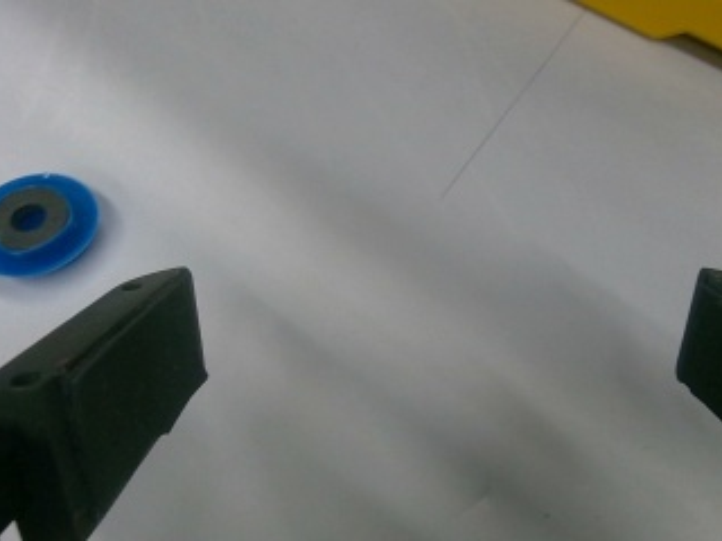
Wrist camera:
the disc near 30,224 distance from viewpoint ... 12.6cm
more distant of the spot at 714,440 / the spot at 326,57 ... the spot at 326,57
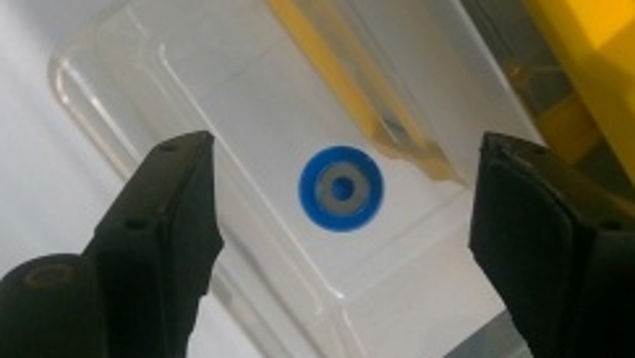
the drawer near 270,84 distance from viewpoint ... 40.5cm
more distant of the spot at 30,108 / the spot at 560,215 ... the spot at 30,108
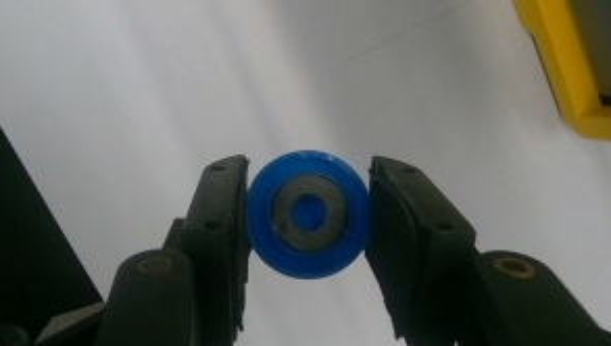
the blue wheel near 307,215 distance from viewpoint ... 9.0cm
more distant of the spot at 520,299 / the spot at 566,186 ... the spot at 566,186
